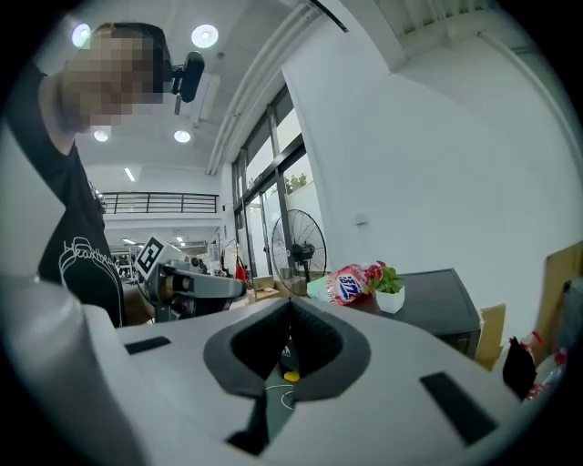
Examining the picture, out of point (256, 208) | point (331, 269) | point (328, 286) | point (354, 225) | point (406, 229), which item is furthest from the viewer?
point (256, 208)

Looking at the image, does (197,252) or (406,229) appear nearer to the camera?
(406,229)

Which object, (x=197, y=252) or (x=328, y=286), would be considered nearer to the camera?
(x=328, y=286)

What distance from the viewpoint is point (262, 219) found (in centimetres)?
294.9

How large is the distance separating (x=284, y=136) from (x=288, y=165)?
66.0 centimetres

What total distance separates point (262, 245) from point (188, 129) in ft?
14.15

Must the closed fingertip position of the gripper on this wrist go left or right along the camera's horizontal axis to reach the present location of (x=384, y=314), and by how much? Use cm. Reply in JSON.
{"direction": "right", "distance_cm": 28.0}

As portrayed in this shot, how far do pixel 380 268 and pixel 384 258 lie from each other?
71.2 centimetres

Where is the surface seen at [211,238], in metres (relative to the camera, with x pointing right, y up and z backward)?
(-3.113, -0.301, -5.001)

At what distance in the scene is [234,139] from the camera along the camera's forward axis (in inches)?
135.38

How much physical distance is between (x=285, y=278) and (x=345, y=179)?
1362 mm

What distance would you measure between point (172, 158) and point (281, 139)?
4.17 m

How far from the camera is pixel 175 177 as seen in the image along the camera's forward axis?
3805 mm

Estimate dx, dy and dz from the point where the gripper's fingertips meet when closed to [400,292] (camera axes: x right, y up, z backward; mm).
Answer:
(315, -119, -200)

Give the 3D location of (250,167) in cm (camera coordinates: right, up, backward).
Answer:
(-109.5, 171.8, -344.6)

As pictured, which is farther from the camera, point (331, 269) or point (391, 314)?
point (331, 269)

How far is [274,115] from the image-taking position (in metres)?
2.59

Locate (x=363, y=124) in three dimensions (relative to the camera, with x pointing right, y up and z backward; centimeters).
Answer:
(63.3, 92.6, -92.5)

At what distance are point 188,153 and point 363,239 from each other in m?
5.74

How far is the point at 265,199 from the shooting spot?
2850 mm

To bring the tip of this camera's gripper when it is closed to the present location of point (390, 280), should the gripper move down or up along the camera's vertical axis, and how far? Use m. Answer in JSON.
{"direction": "down", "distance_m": 0.086}

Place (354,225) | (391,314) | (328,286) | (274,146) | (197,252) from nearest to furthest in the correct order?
1. (391,314)
2. (328,286)
3. (354,225)
4. (274,146)
5. (197,252)

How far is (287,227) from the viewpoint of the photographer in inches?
88.46

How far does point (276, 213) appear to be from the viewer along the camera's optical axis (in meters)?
2.54

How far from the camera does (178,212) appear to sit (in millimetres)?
3734

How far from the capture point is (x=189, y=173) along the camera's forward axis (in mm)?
4132

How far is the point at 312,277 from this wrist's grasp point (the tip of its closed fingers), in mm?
1322
